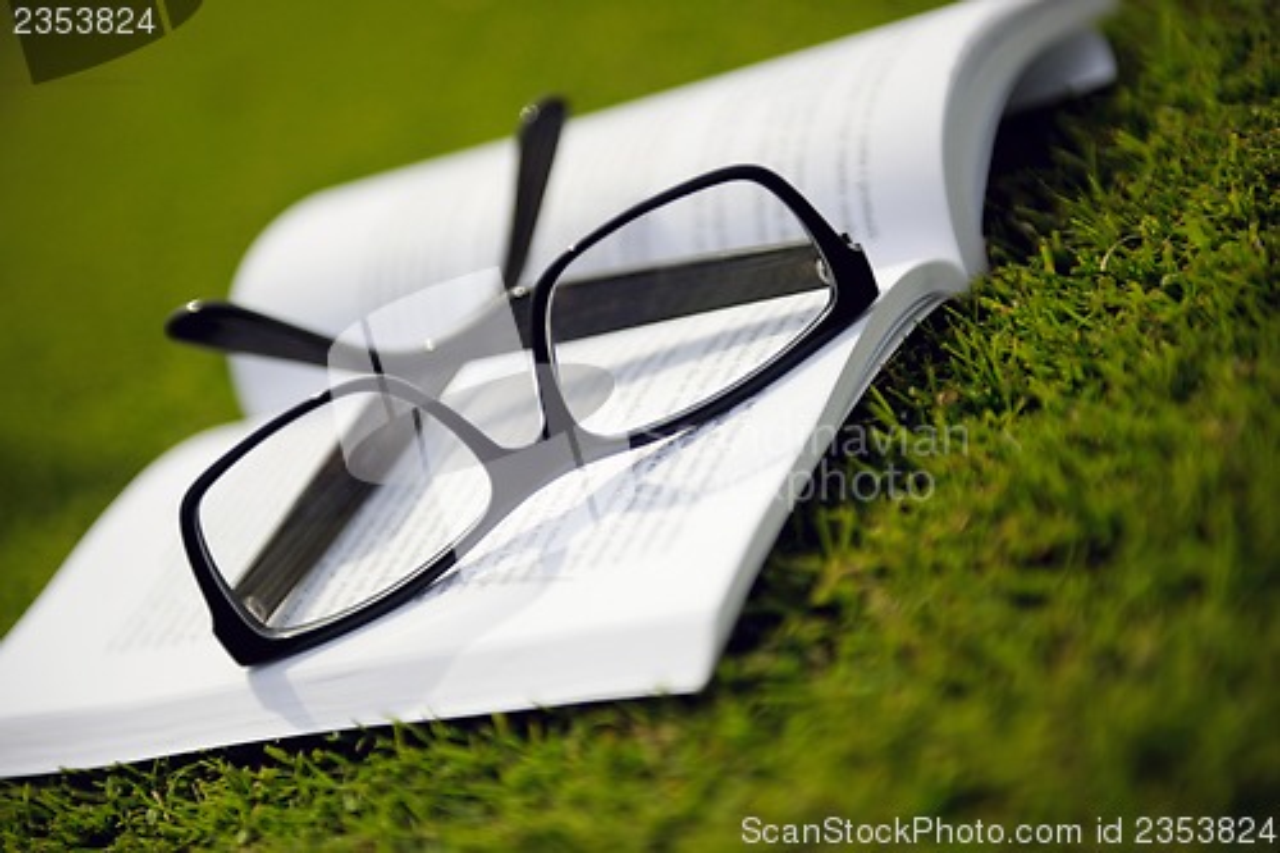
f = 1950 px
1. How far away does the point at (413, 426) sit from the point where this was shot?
~15 in.
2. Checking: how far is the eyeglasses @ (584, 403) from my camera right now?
~14 in.
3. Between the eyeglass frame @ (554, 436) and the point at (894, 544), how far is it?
~3 in.
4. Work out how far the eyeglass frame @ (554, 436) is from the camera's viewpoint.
~14 in.
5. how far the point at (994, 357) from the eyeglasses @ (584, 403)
~3 in.
